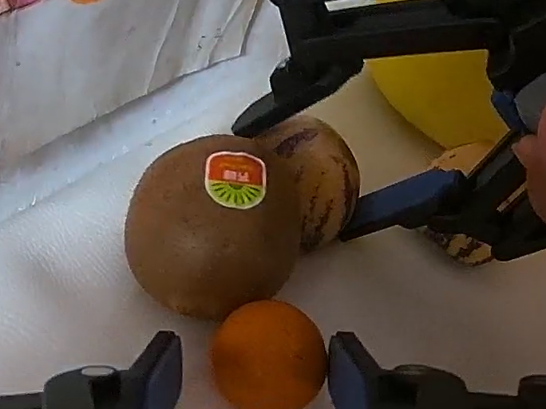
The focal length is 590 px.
comparing the small orange seen at <268, 355> and the brown kiwi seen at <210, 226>, the one that's actually smaller is the small orange.
In this shot, the vertical image direction of the small orange seen at <268, 355> with respect to the brown kiwi is down.
